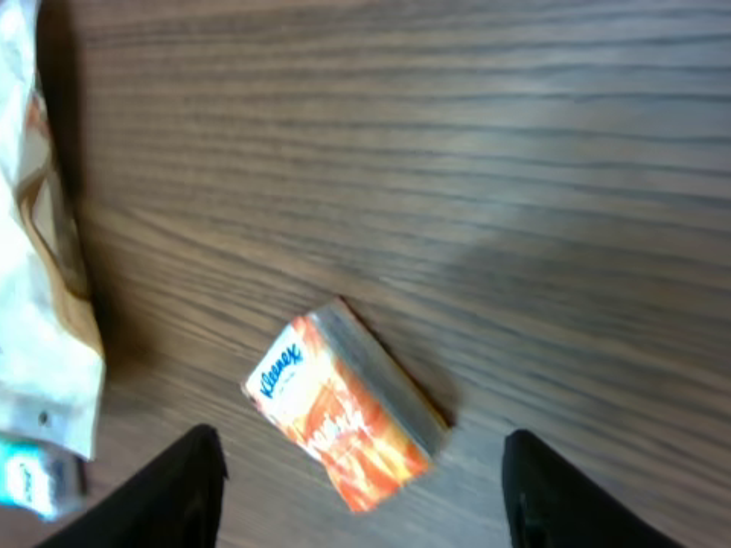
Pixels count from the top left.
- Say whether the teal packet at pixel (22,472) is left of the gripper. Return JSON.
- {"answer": true}
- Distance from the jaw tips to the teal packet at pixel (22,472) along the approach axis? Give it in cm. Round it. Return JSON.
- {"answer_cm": 14}
